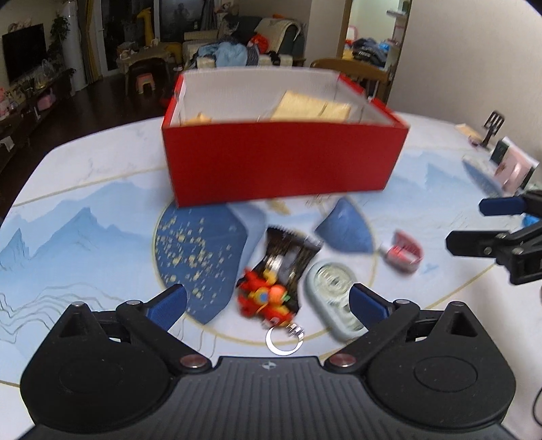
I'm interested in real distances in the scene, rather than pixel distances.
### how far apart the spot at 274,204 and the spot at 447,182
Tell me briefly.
34.0 cm

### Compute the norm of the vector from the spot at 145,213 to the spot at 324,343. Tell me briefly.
It comes to 24.0 cm.

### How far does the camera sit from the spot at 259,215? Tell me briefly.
Close to 28.9 cm.

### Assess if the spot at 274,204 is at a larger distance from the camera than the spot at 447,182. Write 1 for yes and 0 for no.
0

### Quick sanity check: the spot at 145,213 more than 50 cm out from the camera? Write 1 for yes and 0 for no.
0

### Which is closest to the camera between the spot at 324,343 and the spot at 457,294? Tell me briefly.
That's the spot at 324,343.

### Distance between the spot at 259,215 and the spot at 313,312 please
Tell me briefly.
approx 12.8 cm

